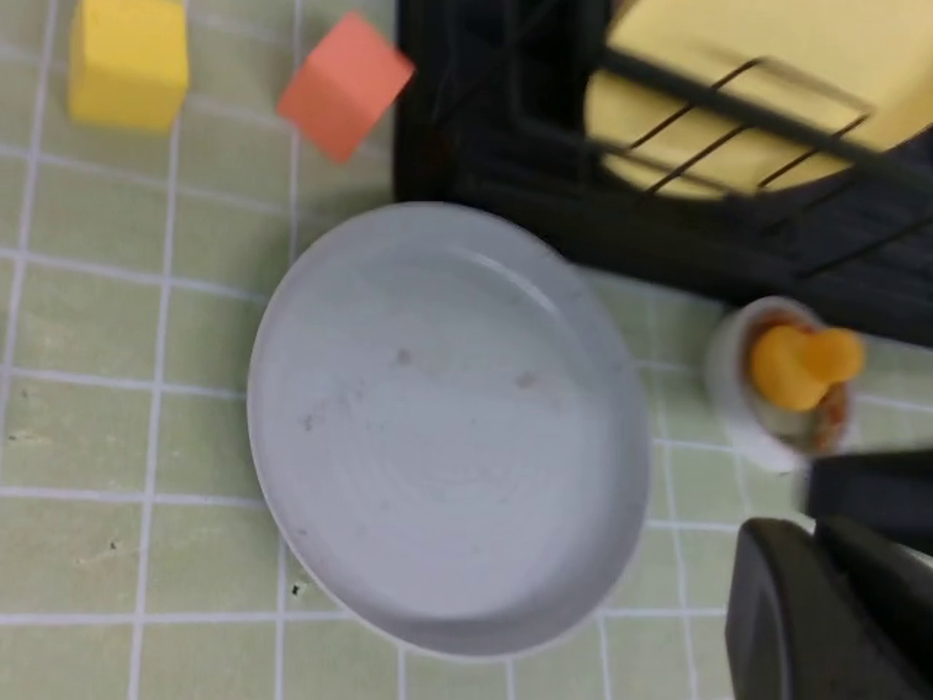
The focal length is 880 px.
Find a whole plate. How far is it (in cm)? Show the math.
Pixel: (445, 425)
Edge pixels: (449, 206), (449, 652)
Apparent span = 652 - 206 = 446 px
Physical span ≈ 19.8 cm
Distance from the camera = focal length · physical span / apparent span = 880 · 19.8 / 446 = 39.1 cm
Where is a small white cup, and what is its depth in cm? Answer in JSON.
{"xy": [735, 387], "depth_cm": 46.5}
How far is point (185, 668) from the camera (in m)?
0.313
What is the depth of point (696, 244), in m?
0.476
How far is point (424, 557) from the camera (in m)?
0.371
